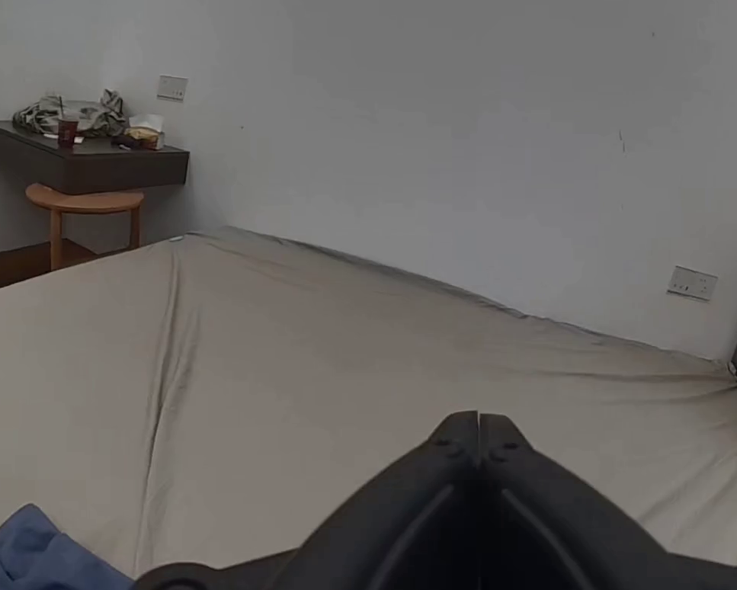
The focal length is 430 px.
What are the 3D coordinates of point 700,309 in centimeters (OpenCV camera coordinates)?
(114.6, 8.8, 121.7)

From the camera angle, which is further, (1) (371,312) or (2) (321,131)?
(2) (321,131)

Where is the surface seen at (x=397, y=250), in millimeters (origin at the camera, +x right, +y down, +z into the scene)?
(101, -157, 1531)

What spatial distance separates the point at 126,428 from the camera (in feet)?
2.02

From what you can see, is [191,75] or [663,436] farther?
[191,75]

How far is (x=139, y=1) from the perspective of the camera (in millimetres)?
1648

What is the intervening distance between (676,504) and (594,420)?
0.28 meters

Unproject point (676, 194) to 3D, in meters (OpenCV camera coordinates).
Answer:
(1.001, -0.314, 1.145)

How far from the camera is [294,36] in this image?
1.44 m

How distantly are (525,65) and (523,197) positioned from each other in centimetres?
44.5

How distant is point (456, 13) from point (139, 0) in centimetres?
159.1

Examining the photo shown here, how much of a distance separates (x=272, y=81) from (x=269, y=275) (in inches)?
30.12

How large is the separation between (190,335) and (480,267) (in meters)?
0.95

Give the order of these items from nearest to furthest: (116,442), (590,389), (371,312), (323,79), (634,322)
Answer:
(116,442), (590,389), (371,312), (634,322), (323,79)

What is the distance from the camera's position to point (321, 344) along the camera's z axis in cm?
99.6

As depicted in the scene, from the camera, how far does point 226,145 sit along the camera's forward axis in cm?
166.0

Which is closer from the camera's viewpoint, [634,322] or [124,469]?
[124,469]

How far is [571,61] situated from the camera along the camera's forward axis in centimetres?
114.7

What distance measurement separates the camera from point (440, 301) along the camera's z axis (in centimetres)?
138.8

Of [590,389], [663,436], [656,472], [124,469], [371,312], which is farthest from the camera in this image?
[371,312]

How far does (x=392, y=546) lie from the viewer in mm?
68

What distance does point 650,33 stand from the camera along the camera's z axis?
40.20 inches

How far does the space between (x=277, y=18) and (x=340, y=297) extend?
3.620ft
